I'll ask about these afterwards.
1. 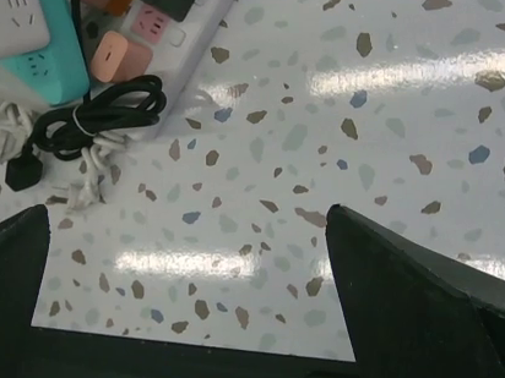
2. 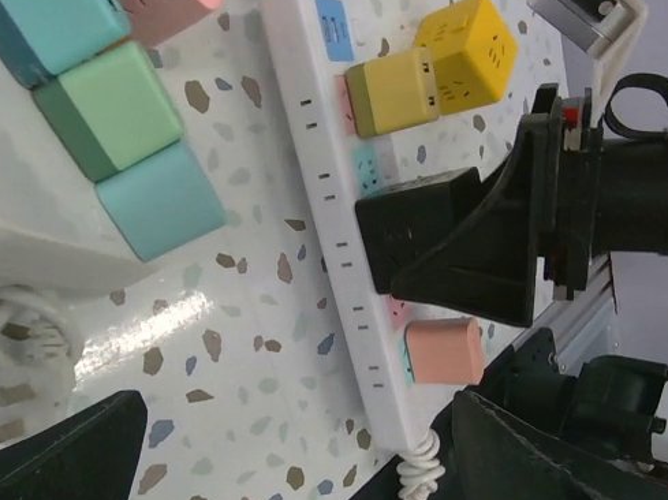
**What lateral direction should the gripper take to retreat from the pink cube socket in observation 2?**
left

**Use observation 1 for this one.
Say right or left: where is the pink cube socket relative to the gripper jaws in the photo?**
left

